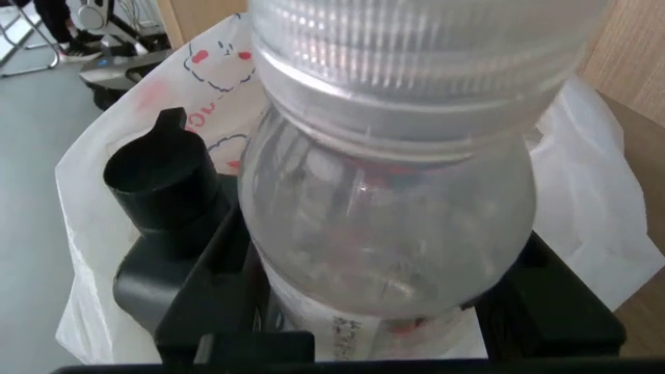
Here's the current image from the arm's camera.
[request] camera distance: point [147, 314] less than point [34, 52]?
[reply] yes
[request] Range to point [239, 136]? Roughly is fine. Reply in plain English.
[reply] Approximately 26 cm.
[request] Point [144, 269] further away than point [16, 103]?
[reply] no
